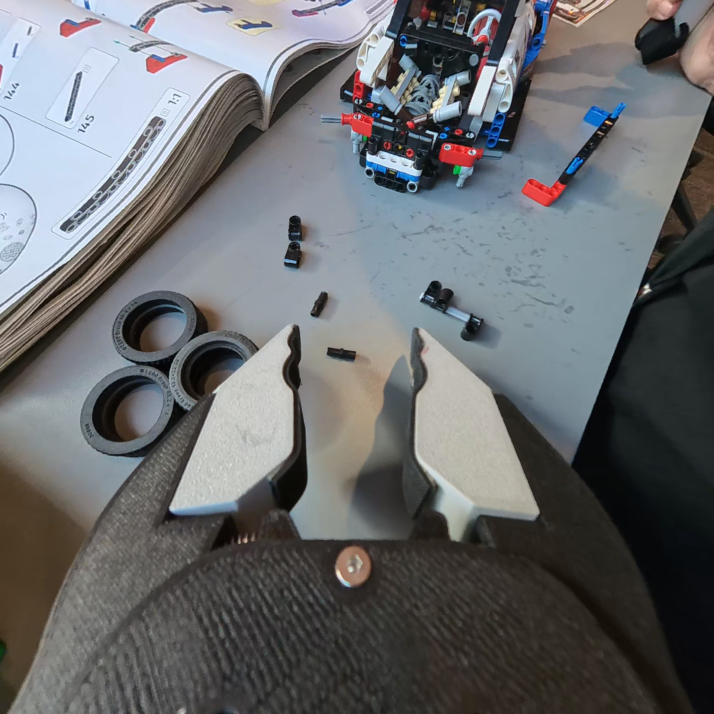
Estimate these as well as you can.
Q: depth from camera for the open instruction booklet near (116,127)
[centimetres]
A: 18.1cm
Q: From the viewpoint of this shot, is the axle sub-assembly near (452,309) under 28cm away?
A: yes
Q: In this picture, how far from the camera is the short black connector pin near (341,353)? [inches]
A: 6.4in
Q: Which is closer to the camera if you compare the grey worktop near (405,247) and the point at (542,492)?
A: the point at (542,492)
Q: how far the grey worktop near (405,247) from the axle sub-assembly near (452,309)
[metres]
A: 0.054m
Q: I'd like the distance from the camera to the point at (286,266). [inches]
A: 7.3in
